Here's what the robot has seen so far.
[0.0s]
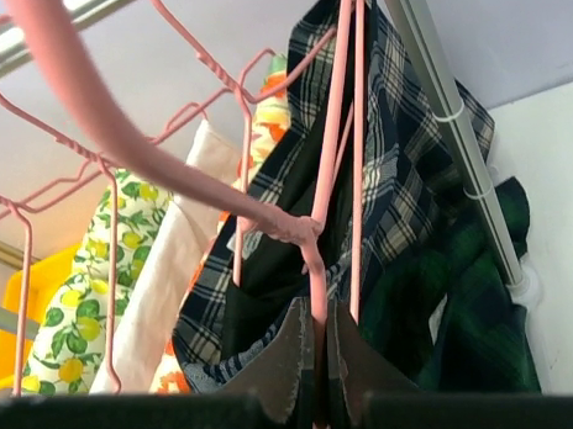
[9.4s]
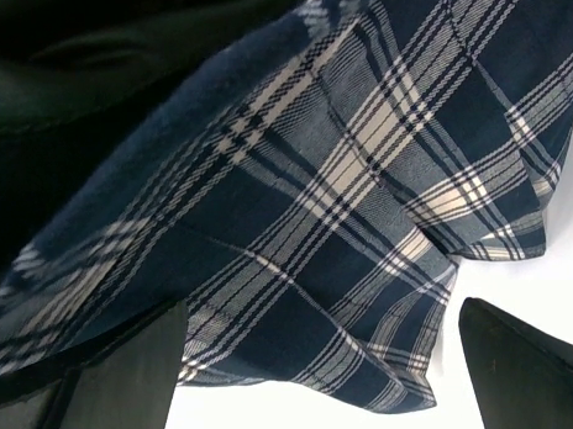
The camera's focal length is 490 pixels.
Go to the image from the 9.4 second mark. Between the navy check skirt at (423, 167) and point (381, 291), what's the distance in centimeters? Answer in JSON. {"estimate_cm": 8}
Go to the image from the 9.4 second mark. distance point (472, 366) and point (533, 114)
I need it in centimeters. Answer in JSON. {"estimate_cm": 13}
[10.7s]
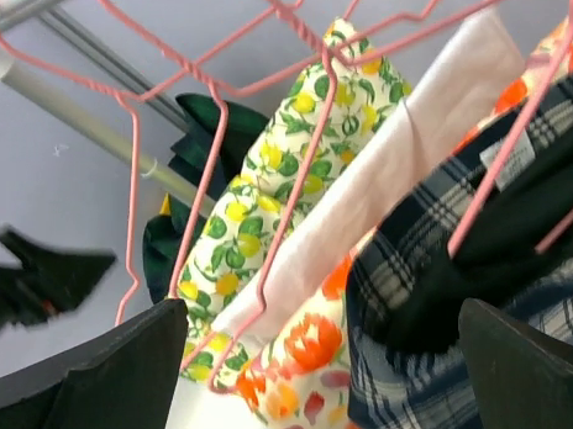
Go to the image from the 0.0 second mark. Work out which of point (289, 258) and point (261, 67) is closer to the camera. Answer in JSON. {"estimate": "point (289, 258)"}
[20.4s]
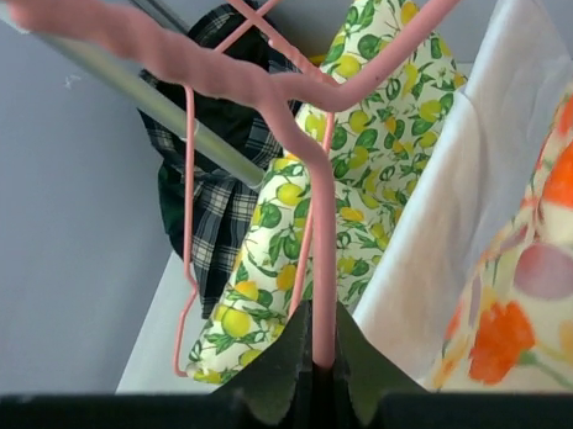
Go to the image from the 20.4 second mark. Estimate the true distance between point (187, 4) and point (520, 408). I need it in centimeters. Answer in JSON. {"estimate_cm": 91}
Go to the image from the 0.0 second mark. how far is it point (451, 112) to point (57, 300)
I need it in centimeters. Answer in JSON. {"estimate_cm": 41}
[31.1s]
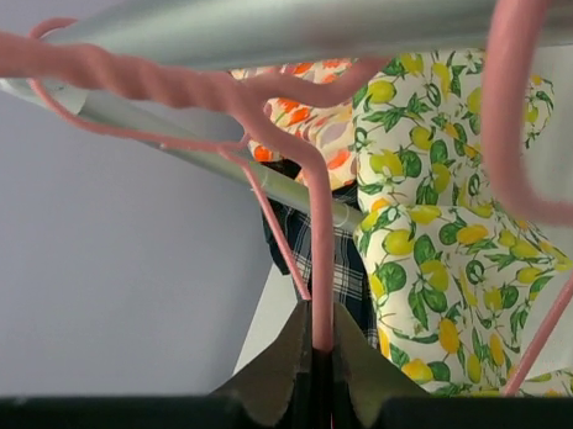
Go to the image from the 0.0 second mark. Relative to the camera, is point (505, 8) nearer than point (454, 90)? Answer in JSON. {"estimate": false}
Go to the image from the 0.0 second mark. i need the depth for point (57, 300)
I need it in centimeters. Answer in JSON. {"estimate_cm": 49}
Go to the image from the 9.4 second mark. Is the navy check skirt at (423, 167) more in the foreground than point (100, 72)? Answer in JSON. {"estimate": false}
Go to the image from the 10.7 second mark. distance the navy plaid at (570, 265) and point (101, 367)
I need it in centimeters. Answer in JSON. {"estimate_cm": 21}
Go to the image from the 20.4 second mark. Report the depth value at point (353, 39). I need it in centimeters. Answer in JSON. {"estimate_cm": 38}
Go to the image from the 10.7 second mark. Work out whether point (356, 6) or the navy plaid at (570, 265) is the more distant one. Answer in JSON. {"estimate": "point (356, 6)"}
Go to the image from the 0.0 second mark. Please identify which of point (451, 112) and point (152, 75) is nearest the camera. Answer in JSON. {"estimate": "point (451, 112)"}
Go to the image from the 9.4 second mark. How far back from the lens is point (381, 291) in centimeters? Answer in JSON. {"estimate_cm": 26}
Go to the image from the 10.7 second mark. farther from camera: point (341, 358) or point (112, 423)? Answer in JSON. {"estimate": "point (341, 358)"}
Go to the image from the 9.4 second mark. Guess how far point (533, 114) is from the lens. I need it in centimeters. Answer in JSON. {"estimate_cm": 21}
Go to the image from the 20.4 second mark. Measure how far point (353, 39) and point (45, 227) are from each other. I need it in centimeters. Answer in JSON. {"estimate_cm": 62}
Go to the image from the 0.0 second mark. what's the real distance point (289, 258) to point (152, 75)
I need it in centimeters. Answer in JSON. {"estimate_cm": 43}
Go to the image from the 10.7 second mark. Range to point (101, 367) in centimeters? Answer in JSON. {"estimate_cm": 10}
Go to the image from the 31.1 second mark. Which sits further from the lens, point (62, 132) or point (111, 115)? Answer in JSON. {"estimate": "point (62, 132)"}
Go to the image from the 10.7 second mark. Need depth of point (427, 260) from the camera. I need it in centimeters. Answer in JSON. {"estimate_cm": 29}
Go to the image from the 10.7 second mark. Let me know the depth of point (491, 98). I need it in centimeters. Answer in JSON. {"estimate_cm": 38}
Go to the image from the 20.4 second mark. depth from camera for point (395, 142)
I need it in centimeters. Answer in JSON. {"estimate_cm": 45}
